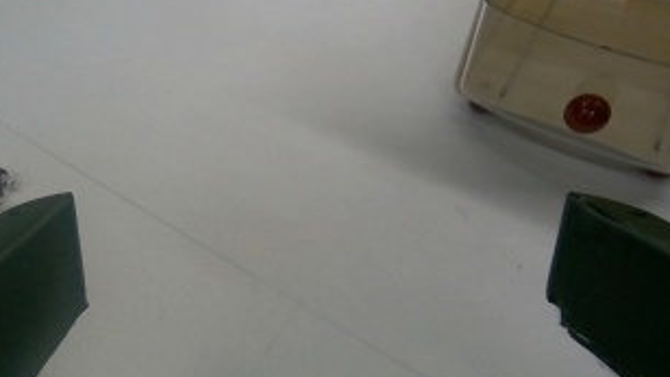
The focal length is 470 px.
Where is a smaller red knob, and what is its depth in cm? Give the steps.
Position in the image: (588, 112)
Edges: (587, 94), (587, 131)
Apparent size = 131 - 94 = 37 px
Actual size ~ 1.7 cm
Distance from the camera = focal length * actual size / apparent size = 470 * 1.7 / 37 = 21.6 cm
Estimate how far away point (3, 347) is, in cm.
6.7
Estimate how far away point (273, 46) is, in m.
0.334
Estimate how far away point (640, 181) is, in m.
0.247
